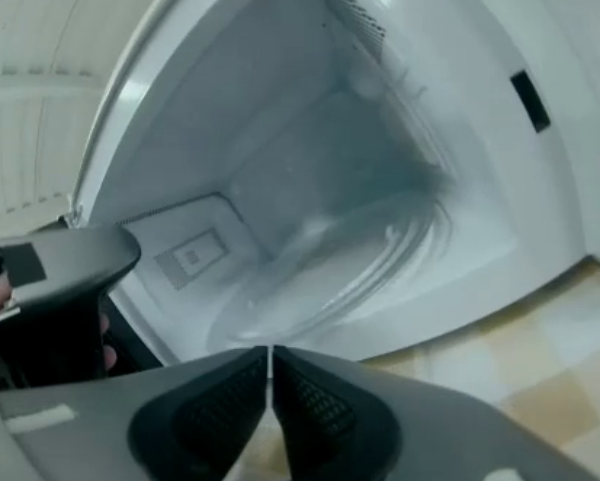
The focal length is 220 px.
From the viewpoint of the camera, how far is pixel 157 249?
0.254m

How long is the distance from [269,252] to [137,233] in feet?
0.763

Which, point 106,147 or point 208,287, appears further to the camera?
point 208,287

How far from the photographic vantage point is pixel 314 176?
351 mm

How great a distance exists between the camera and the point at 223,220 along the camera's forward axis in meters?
0.380

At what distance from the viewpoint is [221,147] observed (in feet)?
0.861

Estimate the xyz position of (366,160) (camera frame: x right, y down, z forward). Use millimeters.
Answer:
(99, -117, 308)

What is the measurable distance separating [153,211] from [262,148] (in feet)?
0.654

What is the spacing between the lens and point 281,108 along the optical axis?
27.7cm

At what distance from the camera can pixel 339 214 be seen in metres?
0.360

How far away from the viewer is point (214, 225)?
1.203ft

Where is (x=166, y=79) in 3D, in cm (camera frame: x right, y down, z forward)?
(-8.0, -10.1, 10.3)

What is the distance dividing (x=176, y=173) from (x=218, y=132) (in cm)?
7.1

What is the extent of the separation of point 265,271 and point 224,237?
0.096 meters

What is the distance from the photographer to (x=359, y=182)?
329mm

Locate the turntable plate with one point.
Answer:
(324, 263)

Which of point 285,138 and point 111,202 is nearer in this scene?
point 111,202

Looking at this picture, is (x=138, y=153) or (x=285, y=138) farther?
(x=285, y=138)
